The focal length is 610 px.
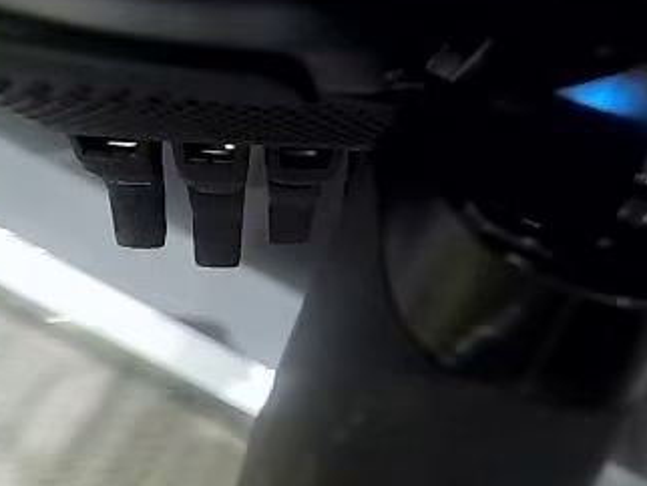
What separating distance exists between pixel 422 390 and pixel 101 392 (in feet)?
1.787

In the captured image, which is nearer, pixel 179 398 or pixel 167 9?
pixel 167 9

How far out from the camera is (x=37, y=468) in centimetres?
51.2

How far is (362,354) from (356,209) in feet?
0.052

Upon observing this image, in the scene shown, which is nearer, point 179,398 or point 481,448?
point 481,448

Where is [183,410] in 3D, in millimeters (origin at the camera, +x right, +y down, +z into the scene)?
(-129, 155, 556)

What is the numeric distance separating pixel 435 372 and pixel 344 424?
1.4 centimetres

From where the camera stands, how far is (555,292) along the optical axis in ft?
0.178

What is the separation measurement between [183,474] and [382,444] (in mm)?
517

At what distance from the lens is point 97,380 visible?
1.814 feet

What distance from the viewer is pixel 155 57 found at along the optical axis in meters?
0.056

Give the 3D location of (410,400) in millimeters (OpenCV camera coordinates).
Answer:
(9, 16, 64)

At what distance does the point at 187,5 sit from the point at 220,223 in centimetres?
10.8

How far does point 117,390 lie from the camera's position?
1.814 ft

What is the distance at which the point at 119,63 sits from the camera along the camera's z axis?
0.057m

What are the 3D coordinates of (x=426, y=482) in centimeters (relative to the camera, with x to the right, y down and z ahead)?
(1.1, 2.6, 6.6)

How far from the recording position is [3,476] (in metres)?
0.504

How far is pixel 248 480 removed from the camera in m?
0.086

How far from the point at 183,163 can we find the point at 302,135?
0.064 m

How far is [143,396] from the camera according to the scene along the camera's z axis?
21.84 inches

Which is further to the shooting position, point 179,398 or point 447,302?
point 179,398
